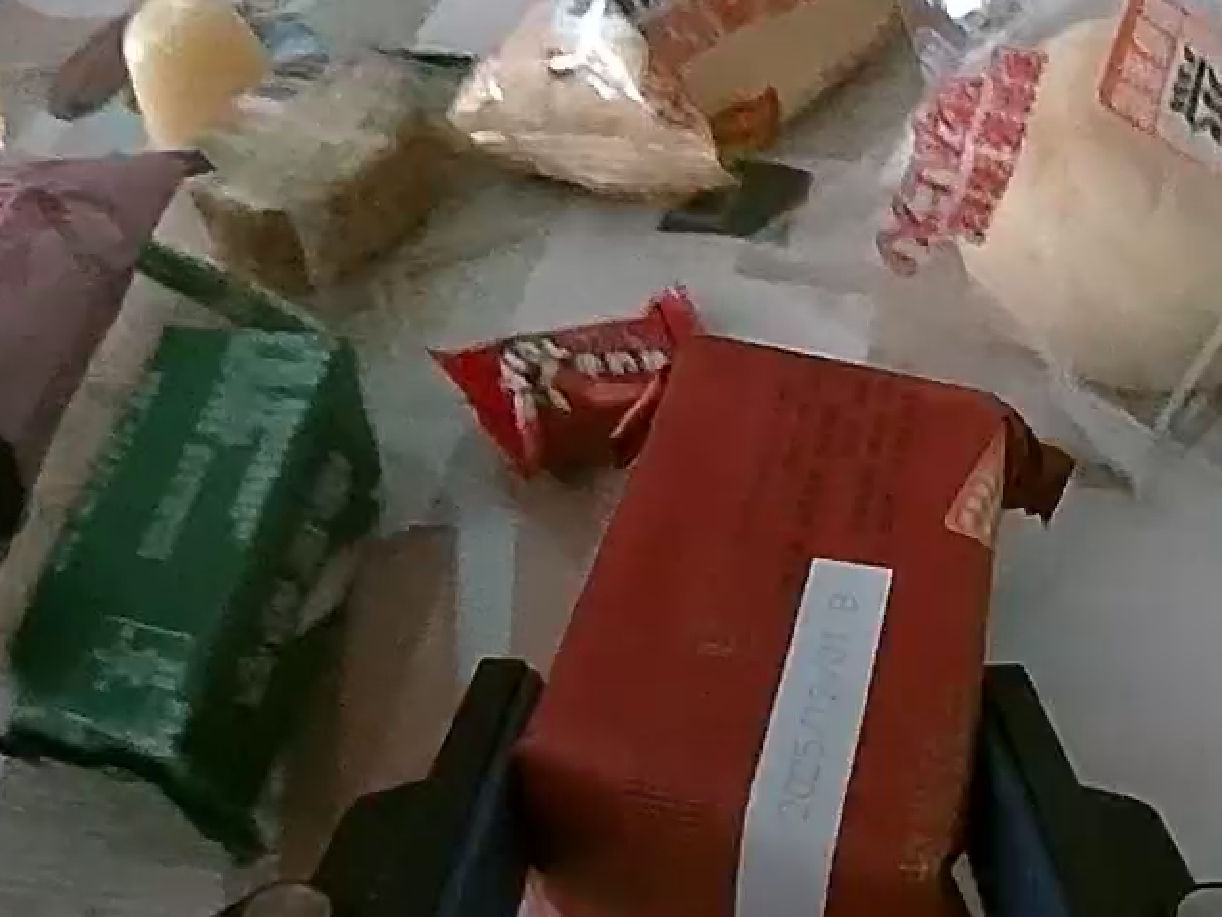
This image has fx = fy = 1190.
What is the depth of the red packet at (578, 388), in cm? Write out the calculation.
Actual span ≈ 2.1 cm
Endpoints: (563, 328), (599, 467)
Span in pixels = sqrt((599 - 563)^2 + (467 - 328)^2) = 144 px
Distance = focal length * actual span / span in pixels = 1190 * 2.1 / 144 = 17.4 cm
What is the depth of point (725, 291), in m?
0.197
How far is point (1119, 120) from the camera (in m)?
0.137
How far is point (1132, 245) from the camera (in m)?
0.133
